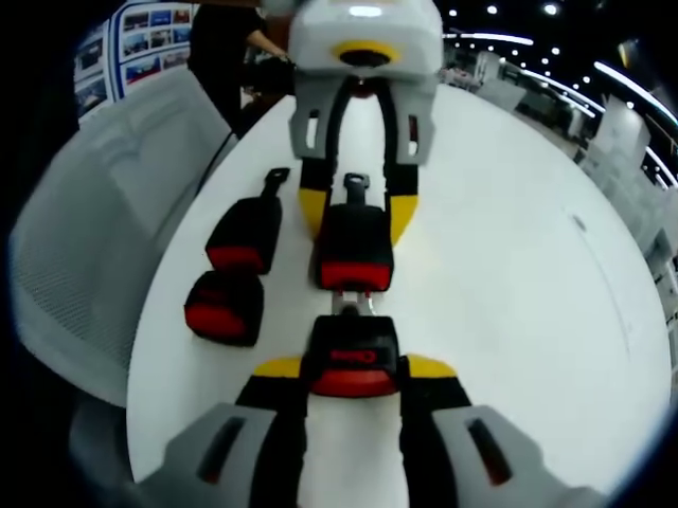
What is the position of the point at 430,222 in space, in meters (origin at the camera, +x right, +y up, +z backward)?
(0.082, 0.036, -0.205)

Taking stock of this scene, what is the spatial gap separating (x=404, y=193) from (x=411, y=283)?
0.219ft

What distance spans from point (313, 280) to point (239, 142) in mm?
326

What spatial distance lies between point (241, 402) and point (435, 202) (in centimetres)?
24.0

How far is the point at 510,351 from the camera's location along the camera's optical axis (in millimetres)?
127

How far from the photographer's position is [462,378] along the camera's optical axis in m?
0.120

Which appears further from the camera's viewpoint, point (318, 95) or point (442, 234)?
point (442, 234)

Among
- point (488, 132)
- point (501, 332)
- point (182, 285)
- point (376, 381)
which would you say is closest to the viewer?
point (376, 381)

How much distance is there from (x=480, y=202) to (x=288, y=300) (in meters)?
0.239

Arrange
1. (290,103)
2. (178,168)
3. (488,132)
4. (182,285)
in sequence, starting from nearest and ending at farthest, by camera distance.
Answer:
(182,285)
(178,168)
(488,132)
(290,103)

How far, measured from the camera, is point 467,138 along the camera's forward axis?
373 millimetres

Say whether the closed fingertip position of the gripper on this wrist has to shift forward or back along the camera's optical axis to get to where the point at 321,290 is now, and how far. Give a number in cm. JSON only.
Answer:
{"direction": "forward", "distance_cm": 3.4}

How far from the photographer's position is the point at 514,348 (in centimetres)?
12.8

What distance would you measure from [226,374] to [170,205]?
23.5 cm

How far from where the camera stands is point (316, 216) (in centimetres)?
16.2

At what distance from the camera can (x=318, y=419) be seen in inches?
4.21

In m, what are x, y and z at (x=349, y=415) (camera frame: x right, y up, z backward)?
(0.002, -0.091, -0.109)

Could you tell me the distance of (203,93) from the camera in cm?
24.1

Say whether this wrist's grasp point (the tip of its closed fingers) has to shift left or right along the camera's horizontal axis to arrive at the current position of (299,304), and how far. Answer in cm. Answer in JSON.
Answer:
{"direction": "left", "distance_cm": 3.6}

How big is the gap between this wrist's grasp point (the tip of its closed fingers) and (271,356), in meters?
0.052

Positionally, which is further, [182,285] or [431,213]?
[431,213]

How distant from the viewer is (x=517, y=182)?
0.914 ft

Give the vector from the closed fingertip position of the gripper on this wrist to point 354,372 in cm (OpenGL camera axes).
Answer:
(0.0, 0.6, 2.4)

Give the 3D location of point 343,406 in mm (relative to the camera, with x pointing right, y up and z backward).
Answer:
(-1, -87, -112)

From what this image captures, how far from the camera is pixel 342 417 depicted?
0.355 feet

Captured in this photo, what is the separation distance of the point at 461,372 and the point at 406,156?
149 mm

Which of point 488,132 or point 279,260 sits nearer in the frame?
point 279,260
